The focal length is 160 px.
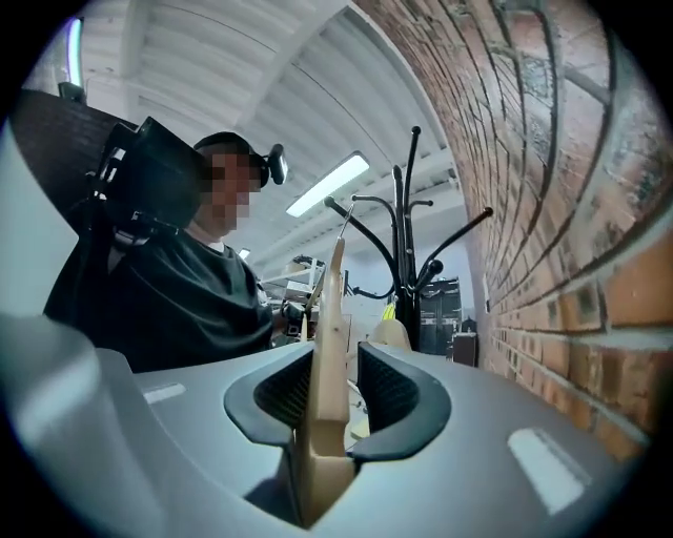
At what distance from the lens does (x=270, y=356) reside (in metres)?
0.074

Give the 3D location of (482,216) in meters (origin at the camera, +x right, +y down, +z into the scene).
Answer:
(0.284, -0.098, 0.245)

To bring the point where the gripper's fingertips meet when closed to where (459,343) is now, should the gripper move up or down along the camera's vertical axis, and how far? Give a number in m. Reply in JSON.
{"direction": "down", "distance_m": 1.416}

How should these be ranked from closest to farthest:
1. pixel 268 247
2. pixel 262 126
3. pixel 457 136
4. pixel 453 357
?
1. pixel 457 136
2. pixel 262 126
3. pixel 453 357
4. pixel 268 247

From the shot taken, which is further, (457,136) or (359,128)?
(359,128)

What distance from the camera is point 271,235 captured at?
3.363 m

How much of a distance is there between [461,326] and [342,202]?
146.64 inches

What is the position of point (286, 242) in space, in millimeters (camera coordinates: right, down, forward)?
(-1116, -518, 3314)

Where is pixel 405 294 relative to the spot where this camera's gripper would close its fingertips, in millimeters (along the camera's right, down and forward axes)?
(137, 2, 186)

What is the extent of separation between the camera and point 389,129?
1.162 metres

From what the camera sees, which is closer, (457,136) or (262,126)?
(457,136)

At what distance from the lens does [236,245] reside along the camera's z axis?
12.613ft

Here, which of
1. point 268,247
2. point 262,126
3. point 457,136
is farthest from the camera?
point 268,247

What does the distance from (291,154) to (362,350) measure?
1992mm

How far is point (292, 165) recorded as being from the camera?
1654mm

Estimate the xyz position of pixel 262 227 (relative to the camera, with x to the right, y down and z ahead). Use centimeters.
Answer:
(-156.5, -79.9, 305.2)

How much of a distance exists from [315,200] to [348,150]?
62.6 centimetres

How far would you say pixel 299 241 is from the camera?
3.473 meters

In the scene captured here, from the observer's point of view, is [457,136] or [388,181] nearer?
[457,136]

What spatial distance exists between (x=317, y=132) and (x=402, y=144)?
83.8 centimetres

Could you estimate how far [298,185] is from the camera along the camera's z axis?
77.16 inches

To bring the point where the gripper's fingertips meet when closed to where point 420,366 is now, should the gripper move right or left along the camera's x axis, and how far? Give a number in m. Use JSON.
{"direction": "right", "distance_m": 0.047}

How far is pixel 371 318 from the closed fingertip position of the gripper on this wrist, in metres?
3.110

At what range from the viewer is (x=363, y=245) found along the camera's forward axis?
8.431 ft

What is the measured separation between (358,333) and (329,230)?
214.3cm

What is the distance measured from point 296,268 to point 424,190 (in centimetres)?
213.7

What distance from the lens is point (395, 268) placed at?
0.309 m
